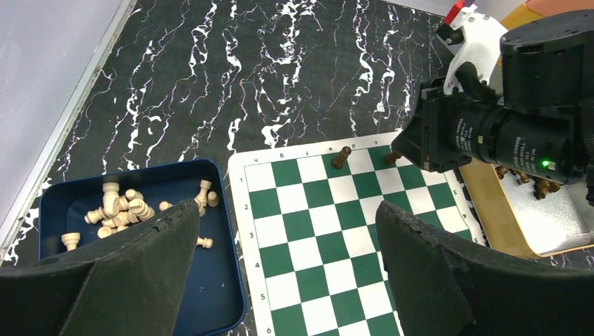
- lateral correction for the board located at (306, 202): right: 2.2 cm
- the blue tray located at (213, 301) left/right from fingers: left: 8.7 cm
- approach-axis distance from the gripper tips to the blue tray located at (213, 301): 2.4 cm
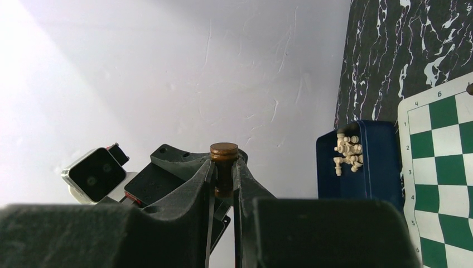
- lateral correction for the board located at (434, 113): right: 27.8 cm
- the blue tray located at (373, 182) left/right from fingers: right: 22.3 cm
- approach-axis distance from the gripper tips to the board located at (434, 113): 14.7 cm
